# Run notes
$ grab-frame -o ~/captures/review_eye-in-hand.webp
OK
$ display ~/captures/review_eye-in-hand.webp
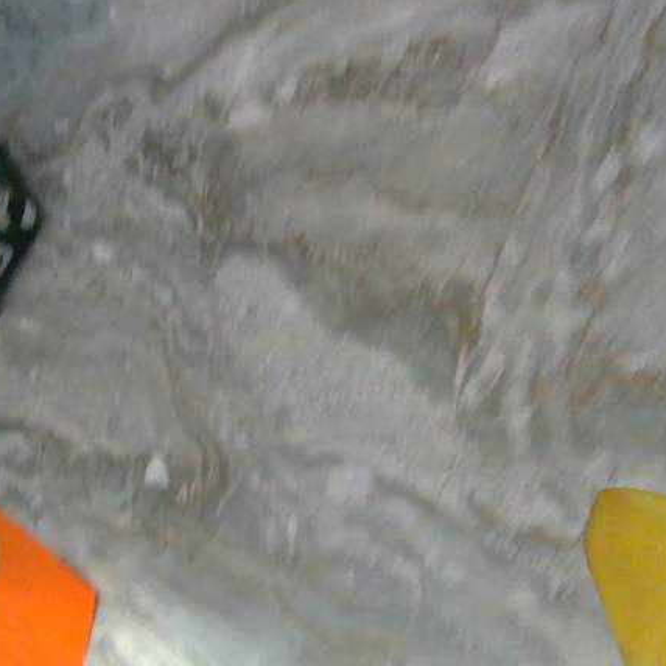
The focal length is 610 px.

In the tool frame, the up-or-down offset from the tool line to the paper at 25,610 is 29 centimeters down.
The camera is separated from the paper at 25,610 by 40 centimeters.
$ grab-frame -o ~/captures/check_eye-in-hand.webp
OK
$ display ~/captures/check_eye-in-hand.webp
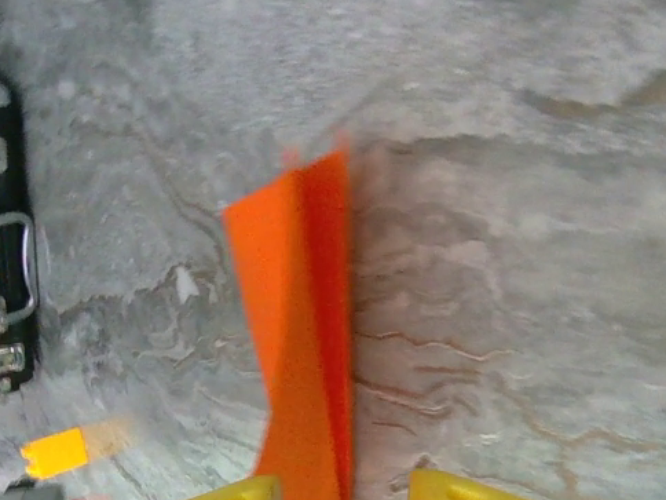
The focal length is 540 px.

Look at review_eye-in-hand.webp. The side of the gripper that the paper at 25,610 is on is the left.
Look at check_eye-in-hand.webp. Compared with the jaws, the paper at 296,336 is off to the left.
